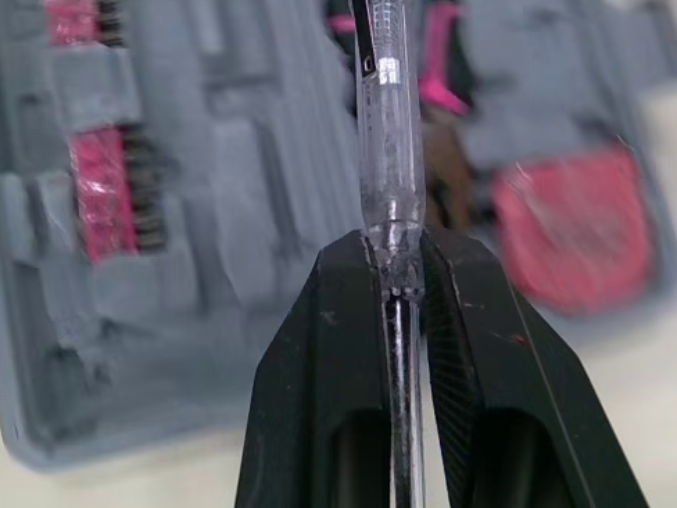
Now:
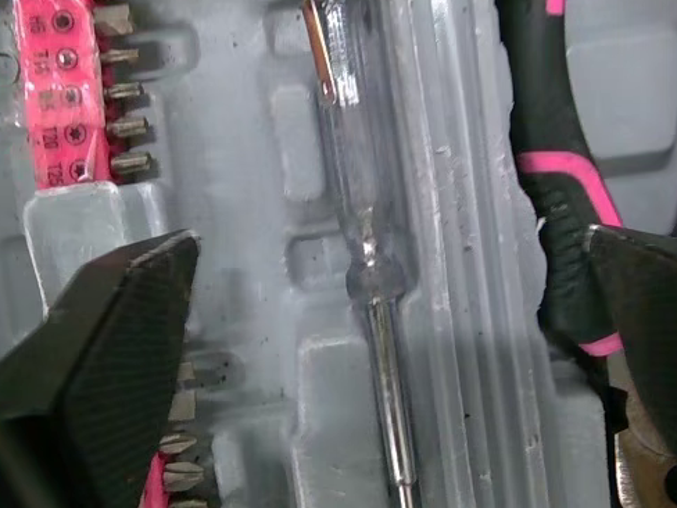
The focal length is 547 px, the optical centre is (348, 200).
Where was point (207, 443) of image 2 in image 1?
[159, 202]
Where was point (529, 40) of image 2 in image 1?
out of view
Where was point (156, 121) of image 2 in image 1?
[125, 20]
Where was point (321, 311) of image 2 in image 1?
[226, 120]
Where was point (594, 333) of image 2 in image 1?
hidden
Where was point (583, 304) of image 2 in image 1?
hidden
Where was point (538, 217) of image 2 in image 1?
[342, 56]
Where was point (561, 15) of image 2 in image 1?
out of view
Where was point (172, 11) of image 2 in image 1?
out of view
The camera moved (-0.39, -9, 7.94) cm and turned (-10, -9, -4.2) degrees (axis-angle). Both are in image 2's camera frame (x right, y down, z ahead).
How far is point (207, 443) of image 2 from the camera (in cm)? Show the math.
In image 1: (159, 202)
Lens distortion: small
Without the rotation = (159, 202) rotated by (10, 9, 4.2) degrees = (253, 97)
Disparity in y = 97 − 443 = -346 px
Pixels from centre = 97 − 200 = -103 px
Depth = (focal length × move down − pixels from centre × move ahead) ÷ disparity = (547 × (-9) − (-103) × 7.94) ÷ (-346) = (-4923 − (-817.82)) ÷ (-346) = -4105.18 ÷ (-346) = 11.9 cm
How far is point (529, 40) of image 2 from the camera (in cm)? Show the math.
In image 1: out of view, so can't triangulate
Depth by eye ≈ 10.7 cm
